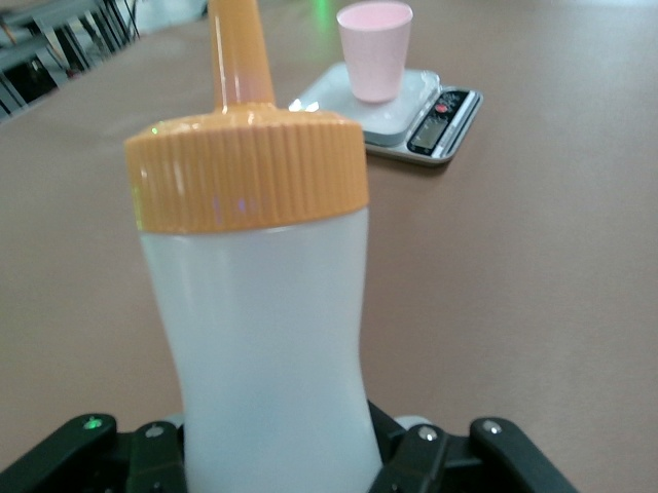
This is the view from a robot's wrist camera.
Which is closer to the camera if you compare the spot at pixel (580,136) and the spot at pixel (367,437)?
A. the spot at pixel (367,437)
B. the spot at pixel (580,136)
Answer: A
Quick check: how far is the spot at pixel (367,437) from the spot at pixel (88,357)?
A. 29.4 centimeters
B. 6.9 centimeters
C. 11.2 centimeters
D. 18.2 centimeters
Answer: A
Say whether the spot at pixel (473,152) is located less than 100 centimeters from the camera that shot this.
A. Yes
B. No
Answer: A
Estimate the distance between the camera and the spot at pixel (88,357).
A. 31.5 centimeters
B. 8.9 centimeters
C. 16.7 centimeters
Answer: A
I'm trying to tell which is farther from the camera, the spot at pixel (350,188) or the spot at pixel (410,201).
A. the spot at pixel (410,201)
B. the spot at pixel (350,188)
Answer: A
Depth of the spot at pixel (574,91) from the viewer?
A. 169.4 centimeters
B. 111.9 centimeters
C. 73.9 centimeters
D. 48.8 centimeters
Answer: D
